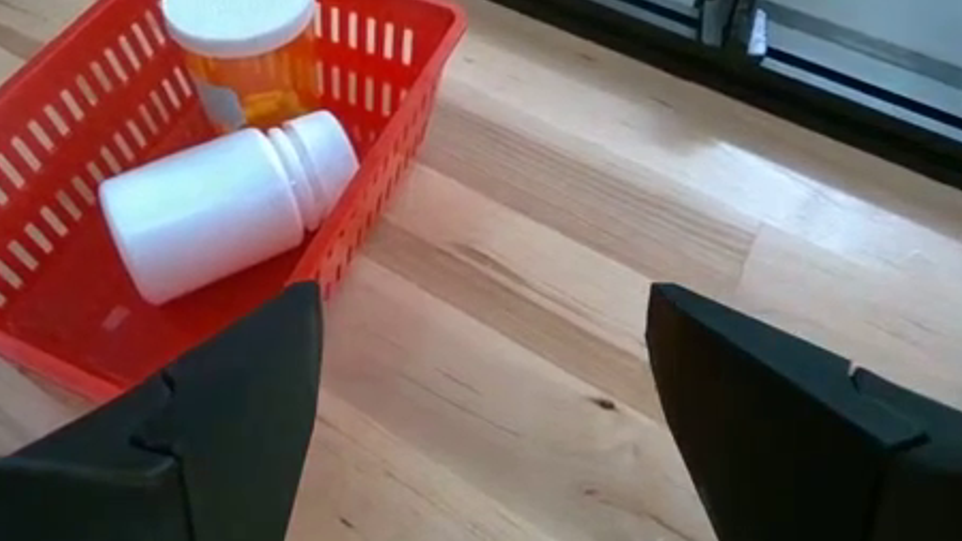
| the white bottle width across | 3.9 centimetres |
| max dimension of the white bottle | 7.2 centimetres |
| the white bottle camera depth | 19.7 centimetres |
